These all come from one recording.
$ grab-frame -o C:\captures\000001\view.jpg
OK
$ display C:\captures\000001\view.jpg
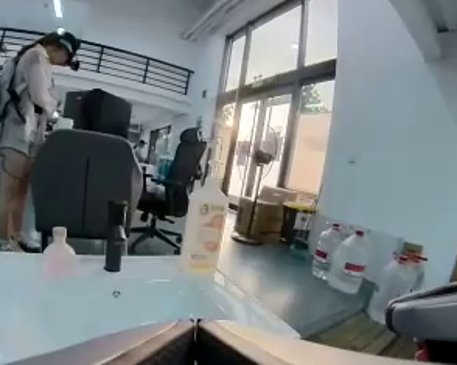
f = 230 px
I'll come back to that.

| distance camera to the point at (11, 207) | 1.11 meters. |
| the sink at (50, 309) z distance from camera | 0.32 meters. |
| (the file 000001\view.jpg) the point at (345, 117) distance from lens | 2.87 meters. |
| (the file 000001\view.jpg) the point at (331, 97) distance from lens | 3.37 meters. |
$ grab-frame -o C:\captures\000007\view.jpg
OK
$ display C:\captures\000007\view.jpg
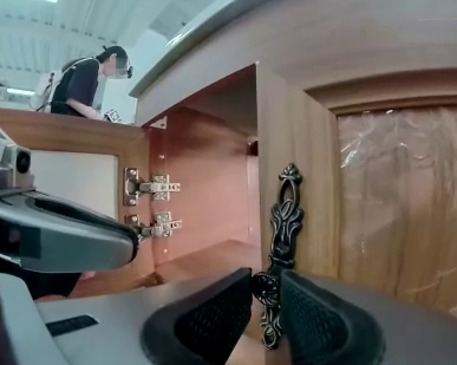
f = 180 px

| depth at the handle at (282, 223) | 0.12 meters. |
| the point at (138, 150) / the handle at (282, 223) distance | 0.29 meters. |
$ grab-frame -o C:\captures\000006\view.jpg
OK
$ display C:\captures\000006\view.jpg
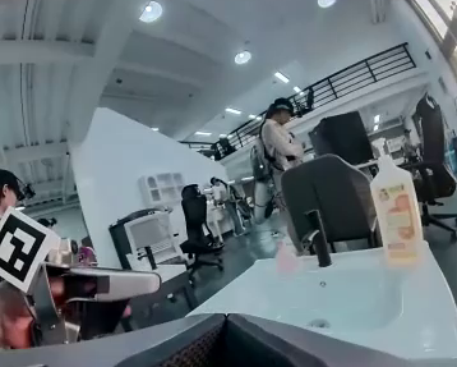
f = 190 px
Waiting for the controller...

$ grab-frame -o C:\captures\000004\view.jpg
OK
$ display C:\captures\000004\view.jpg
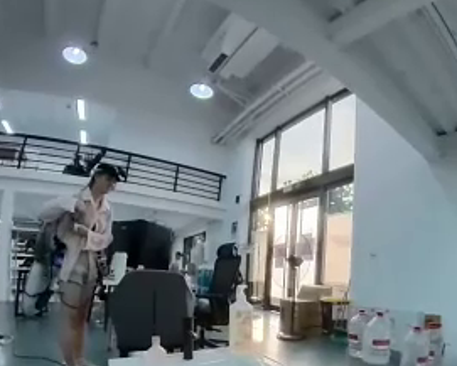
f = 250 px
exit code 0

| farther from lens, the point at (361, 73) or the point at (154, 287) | The point at (361, 73). |
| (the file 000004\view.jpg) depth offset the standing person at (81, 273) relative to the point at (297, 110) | -4.13 meters. |
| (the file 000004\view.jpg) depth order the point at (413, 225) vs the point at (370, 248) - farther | The point at (370, 248). |
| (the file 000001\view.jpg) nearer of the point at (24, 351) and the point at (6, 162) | The point at (24, 351). |
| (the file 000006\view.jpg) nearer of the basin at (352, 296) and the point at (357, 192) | The basin at (352, 296). |
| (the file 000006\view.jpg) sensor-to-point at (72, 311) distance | 0.14 meters. |
